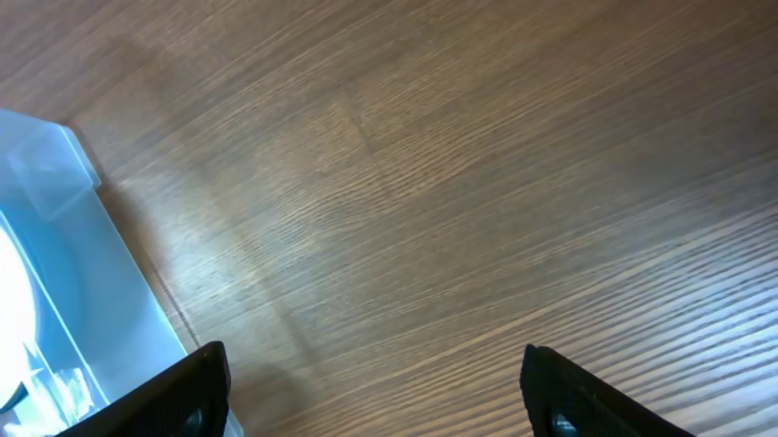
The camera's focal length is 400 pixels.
Forward distance along the gripper's pointing direction, fingertips to the container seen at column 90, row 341?
(A) 2 cm (B) 4 cm (C) 7 cm (D) 14 cm
Answer: (D) 14 cm
Quick one: lateral offset from the jaws to the container?
(A) left 20 cm (B) right 20 cm
Answer: (A) left 20 cm
